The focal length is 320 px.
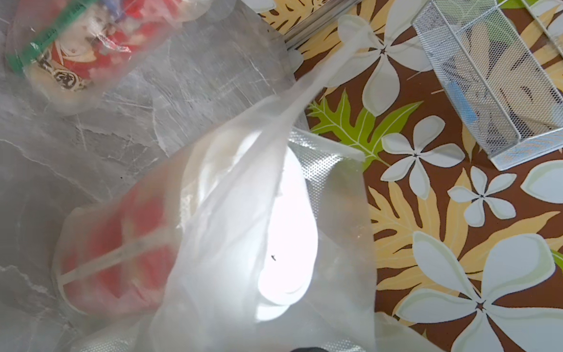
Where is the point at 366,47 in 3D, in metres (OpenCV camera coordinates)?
(0.182, -0.273, 0.812)

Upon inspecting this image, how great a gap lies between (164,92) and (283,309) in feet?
1.066

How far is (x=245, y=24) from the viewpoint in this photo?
0.682 meters

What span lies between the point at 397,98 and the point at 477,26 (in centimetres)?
16.8

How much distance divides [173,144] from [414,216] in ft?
1.718

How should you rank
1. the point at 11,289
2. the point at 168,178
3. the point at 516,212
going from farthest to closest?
the point at 516,212 > the point at 11,289 > the point at 168,178

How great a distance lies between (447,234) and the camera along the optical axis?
0.683 metres

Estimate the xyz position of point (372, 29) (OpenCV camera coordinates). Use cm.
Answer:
(19.4, -31.0, 81.2)

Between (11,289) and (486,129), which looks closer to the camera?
(11,289)

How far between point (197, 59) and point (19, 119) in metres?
0.296

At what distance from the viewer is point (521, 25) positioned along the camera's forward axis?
2.204 feet

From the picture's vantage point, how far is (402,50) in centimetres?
77.0

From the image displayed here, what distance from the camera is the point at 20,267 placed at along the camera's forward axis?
7.68 inches

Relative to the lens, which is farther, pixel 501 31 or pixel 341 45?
pixel 341 45

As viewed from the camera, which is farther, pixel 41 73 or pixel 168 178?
pixel 41 73

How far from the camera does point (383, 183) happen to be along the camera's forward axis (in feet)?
2.469

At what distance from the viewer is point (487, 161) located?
0.667 meters

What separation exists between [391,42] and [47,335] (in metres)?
0.800

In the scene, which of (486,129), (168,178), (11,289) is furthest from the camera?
(486,129)

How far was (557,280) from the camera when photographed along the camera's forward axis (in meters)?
0.601

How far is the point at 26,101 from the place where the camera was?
0.778 feet

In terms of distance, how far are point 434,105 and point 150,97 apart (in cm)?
57.1

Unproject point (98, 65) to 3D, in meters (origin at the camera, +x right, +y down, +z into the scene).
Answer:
(-0.139, -0.079, 0.226)
